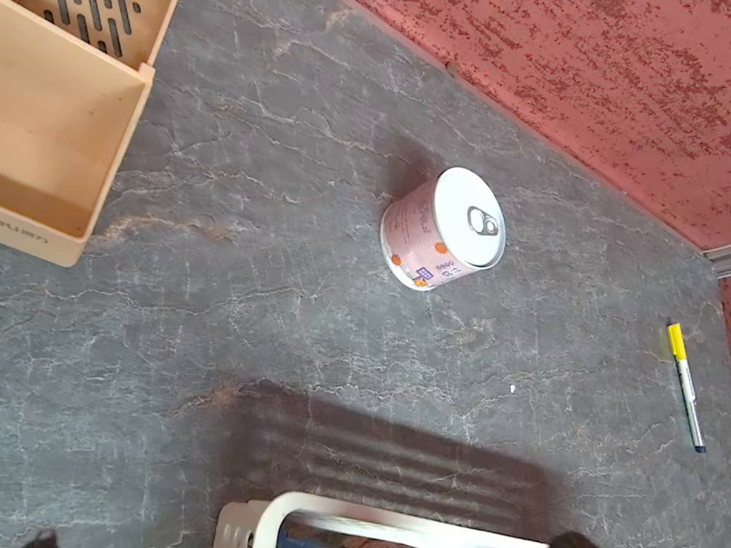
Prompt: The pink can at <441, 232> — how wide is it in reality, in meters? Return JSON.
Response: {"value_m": 0.068}

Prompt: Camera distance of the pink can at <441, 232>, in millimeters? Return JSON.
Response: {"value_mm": 356}

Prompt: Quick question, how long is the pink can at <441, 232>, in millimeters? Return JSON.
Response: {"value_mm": 96}

